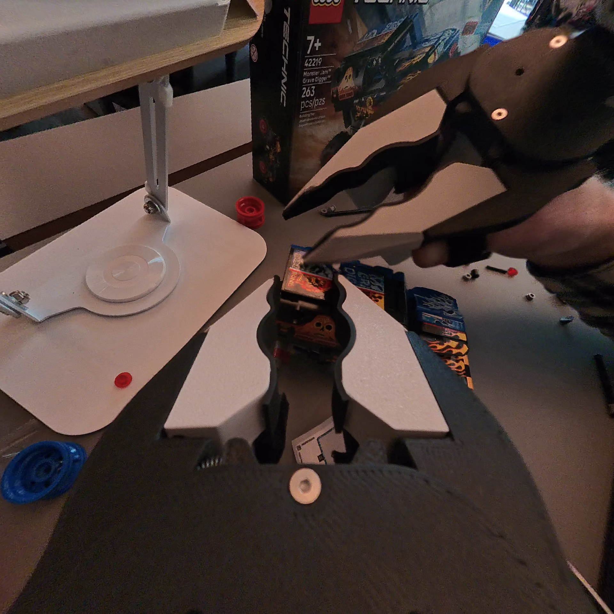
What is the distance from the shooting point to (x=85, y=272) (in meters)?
0.23

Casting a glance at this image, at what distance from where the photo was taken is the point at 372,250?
0.14 meters

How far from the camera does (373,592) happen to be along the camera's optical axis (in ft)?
0.12

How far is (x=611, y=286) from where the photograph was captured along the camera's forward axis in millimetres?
183

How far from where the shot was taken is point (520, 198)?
11.7 cm

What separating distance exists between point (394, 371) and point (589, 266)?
0.21m

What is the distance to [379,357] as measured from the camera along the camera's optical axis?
8.3 centimetres

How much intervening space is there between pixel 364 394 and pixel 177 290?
0.701ft

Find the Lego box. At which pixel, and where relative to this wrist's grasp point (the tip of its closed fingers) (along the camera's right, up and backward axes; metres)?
(299, 99), offset (-0.007, 0.161, -0.067)

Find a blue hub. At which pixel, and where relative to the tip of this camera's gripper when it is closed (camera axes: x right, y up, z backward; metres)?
[40, 470], offset (-0.159, -0.112, -0.001)

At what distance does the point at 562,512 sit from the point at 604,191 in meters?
0.22

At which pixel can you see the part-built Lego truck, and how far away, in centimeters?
[315,329], 15.3 centimeters

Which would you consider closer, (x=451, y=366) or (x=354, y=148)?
(x=354, y=148)

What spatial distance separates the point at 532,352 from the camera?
0.26m

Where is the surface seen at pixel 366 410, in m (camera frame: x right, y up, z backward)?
(0.016, -0.027, -0.067)

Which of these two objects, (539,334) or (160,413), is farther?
(539,334)

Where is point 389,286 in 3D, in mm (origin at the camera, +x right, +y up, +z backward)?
(52, 13, -162)

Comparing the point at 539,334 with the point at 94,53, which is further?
the point at 539,334

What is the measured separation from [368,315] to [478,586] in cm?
7.4

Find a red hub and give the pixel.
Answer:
[249, 211]

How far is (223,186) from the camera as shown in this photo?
0.32m
